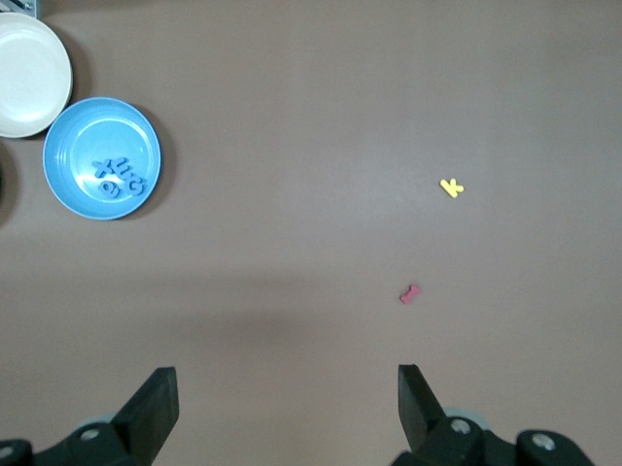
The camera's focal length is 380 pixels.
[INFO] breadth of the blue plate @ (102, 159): 0.20 m
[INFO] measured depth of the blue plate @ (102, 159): 0.63 m
